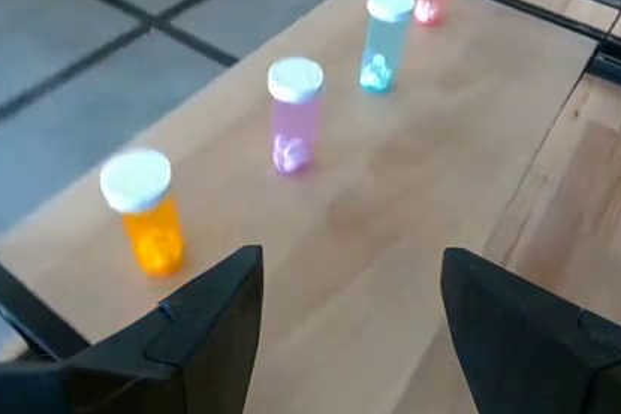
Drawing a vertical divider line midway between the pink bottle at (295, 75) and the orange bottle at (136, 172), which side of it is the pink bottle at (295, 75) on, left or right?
Right
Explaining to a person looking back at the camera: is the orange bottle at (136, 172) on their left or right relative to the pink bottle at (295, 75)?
Right
